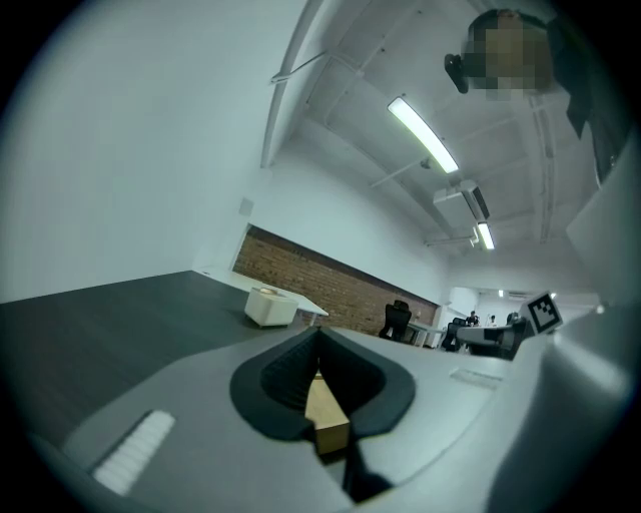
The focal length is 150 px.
**Question:** The surface at (290, 199) or the surface at (228, 298), farther from camera?
**Answer:** the surface at (290, 199)

**Question:** The surface at (428, 238) or the surface at (210, 333), farther from camera?
**Answer:** the surface at (428, 238)

**Question:** What distance is the surface at (390, 315) from the camera at? Round it. Say it as you would aloud.
**Answer:** two hundred twenty-four centimetres

**Question:** Quick one: depth of the surface at (306, 166)? Round it. Say it as you would aloud.
**Answer:** two hundred eleven centimetres

